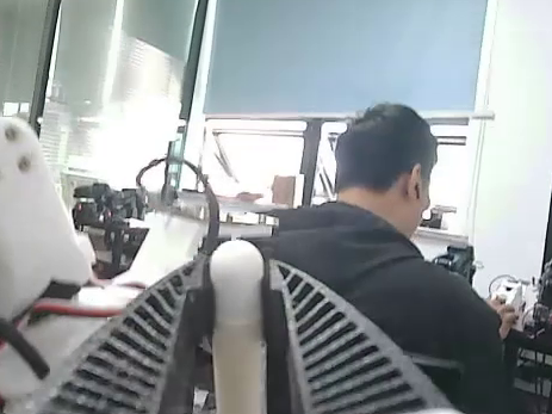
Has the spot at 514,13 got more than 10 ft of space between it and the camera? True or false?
False.
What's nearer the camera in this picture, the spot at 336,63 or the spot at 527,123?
The spot at 527,123.
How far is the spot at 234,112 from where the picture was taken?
11.2 ft.
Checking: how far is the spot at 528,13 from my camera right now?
7.5 ft.
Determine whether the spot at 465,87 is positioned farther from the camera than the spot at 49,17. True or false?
False.
